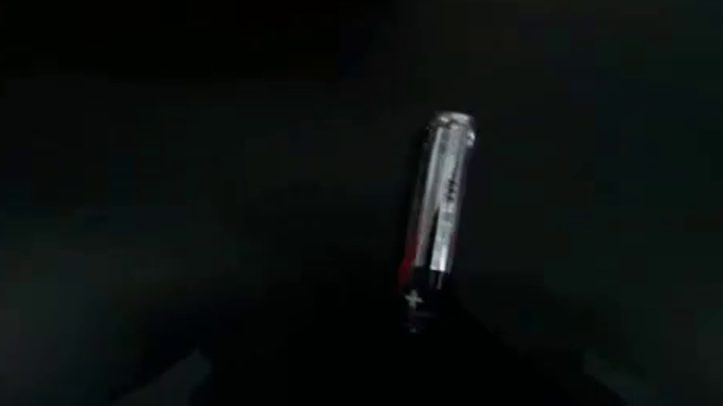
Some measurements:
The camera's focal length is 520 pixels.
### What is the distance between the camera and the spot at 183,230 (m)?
About 0.097 m

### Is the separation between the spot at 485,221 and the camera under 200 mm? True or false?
True

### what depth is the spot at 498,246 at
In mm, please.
About 96 mm

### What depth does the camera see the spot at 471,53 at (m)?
About 0.101 m

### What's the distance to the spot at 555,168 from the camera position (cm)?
About 9.9 cm

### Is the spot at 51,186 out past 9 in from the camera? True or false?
False

